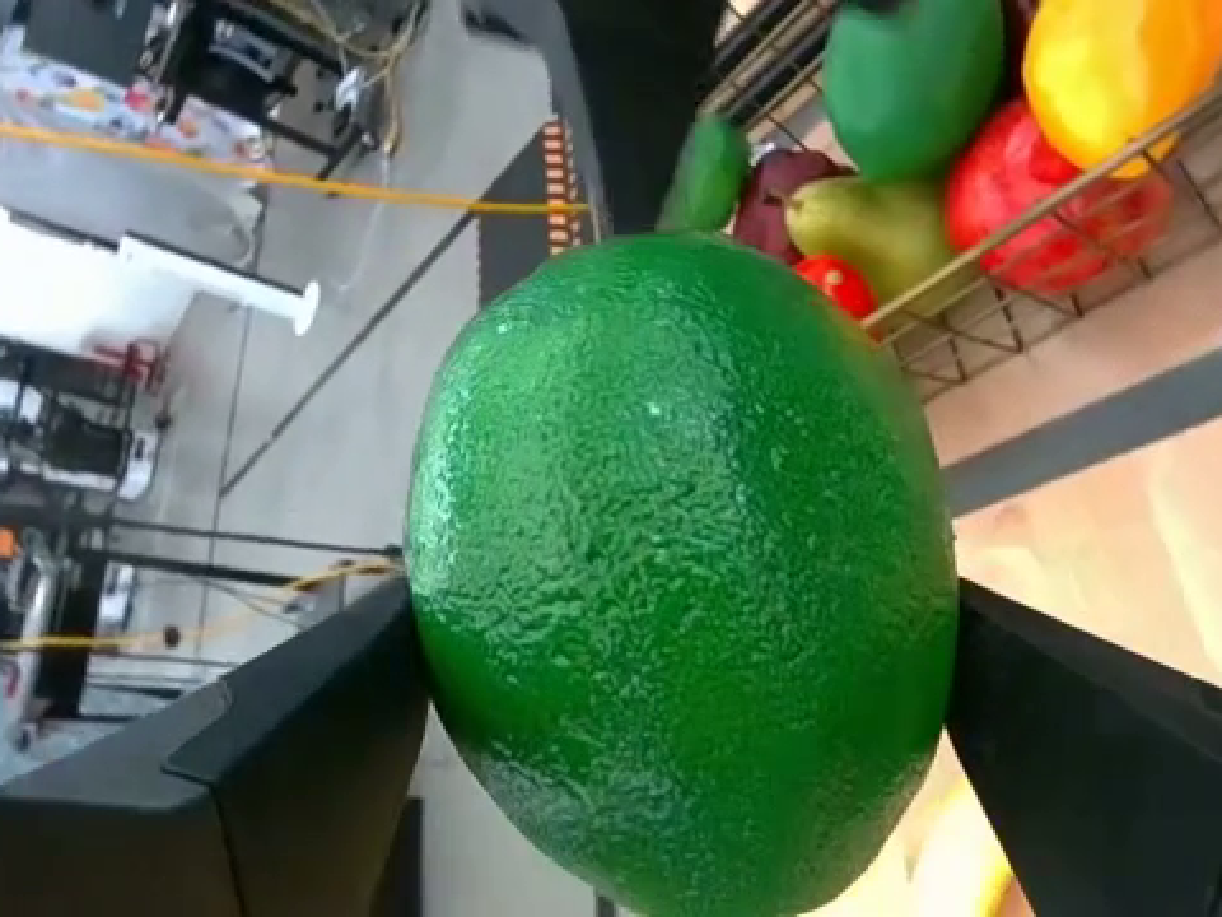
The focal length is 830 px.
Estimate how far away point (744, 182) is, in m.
0.44
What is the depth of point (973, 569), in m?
0.36
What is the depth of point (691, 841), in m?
0.08
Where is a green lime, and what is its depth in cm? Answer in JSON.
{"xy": [678, 574], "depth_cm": 8.0}
